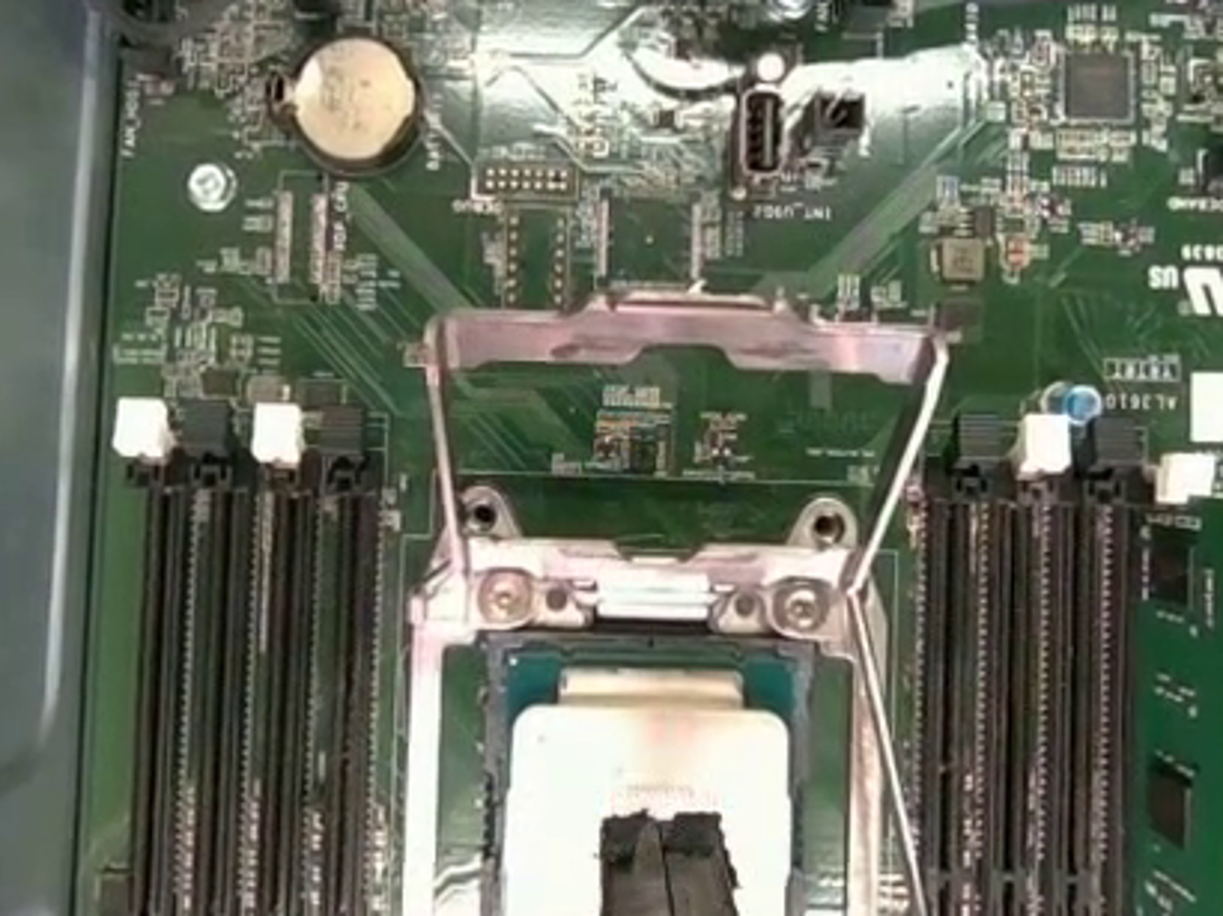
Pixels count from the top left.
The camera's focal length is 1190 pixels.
1. I need the width of the round coin battery.
(a) 2.0 cm
(b) 0.5 cm
(c) 1.0 cm
(a) 2.0 cm
2. Distance from the cpu at (639, 759) to the round coin battery at (359, 99)?
(a) 6.2 cm
(b) 11.3 cm
(c) 3.4 cm
(d) 1.8 cm
(b) 11.3 cm
3. If I drew a straight line from the green memory stick at (1176, 753) to the metal socket bracket at (654, 595), how long would it be?
(a) 16.9 cm
(b) 3.8 cm
(c) 8.0 cm
(c) 8.0 cm
